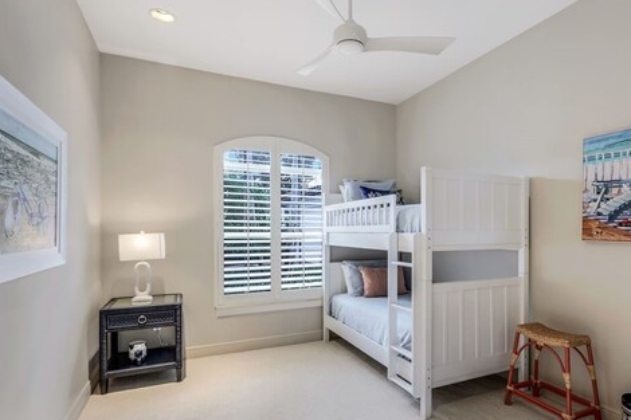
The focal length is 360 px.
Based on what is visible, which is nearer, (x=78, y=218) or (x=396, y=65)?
(x=78, y=218)

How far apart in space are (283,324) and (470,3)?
3425 mm

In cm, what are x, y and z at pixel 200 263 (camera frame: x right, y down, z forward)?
(-114, 56, 384)

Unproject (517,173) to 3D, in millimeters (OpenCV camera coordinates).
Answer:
(1708, -302, 2919)

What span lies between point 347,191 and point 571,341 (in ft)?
8.45

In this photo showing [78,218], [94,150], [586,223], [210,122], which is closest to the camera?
[586,223]

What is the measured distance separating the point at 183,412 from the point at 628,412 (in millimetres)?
2845

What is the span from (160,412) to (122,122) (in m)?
2.57

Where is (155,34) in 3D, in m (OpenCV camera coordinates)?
(-1.28, -1.42, 3.29)

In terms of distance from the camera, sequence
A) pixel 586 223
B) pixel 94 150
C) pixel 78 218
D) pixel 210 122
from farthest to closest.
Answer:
pixel 210 122
pixel 94 150
pixel 78 218
pixel 586 223

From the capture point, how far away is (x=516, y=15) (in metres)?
2.68

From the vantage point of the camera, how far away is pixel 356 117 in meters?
4.56

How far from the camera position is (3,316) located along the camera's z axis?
1629 millimetres

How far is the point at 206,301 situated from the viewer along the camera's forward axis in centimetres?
382

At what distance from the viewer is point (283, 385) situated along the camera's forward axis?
2.98 metres

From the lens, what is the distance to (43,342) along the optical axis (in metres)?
2.06

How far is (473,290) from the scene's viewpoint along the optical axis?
256 cm

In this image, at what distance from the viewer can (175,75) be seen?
389 cm

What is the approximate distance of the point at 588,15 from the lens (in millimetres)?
2403

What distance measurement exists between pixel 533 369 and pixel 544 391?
20cm

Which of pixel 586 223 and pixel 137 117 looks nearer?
pixel 586 223

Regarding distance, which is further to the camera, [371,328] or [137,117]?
[137,117]

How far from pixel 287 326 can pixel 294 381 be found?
3.39ft
